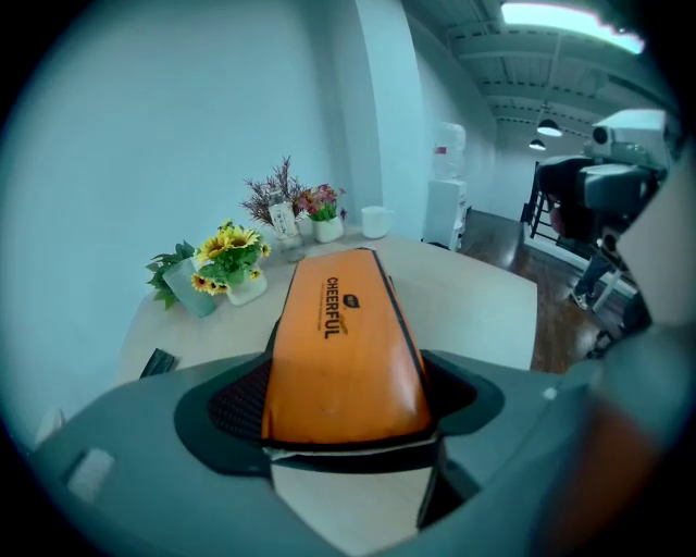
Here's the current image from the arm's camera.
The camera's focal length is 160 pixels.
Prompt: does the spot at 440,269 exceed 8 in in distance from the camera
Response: Yep

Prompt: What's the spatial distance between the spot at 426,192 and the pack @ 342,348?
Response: 62.9 in

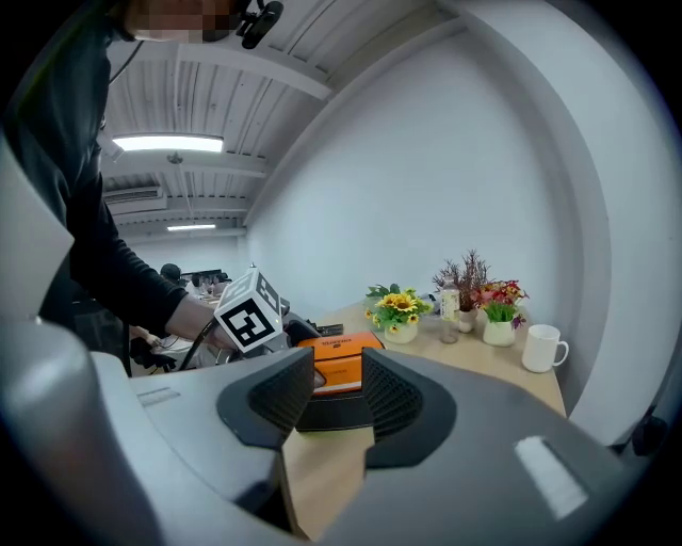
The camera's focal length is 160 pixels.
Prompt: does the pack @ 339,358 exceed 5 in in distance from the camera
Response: Yep

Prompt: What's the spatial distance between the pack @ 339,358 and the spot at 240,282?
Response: 7.4 in

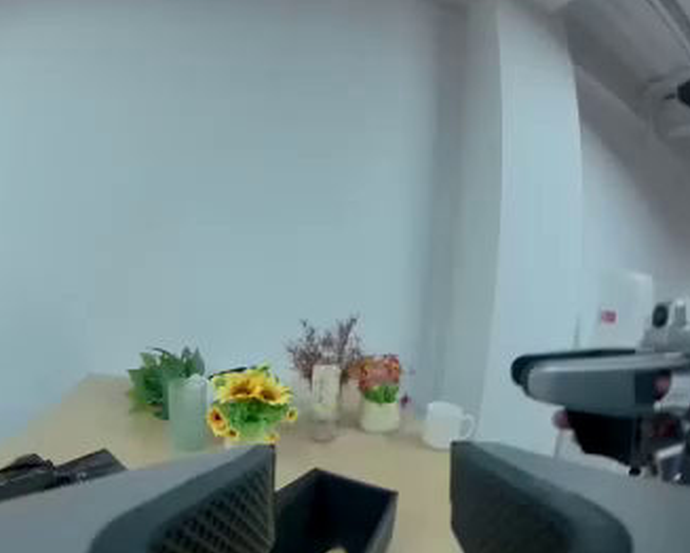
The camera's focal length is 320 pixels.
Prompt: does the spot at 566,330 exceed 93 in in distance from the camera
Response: Nope

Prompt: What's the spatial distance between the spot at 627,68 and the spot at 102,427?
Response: 138.4 in

